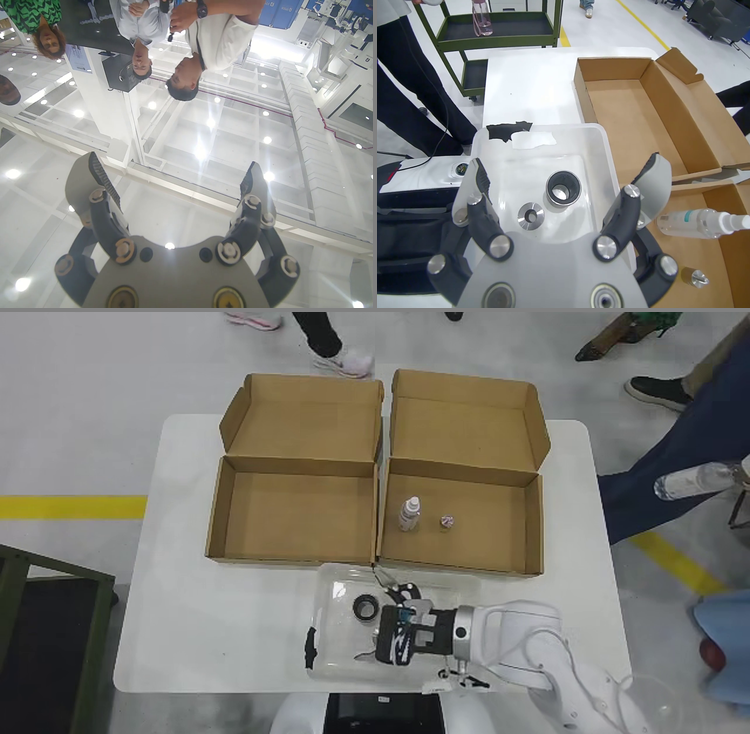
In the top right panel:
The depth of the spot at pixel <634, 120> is 35.0 centimeters.
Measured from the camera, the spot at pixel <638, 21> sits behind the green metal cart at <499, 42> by 126.4 centimeters.
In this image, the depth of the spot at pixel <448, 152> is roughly 76.3 centimeters.
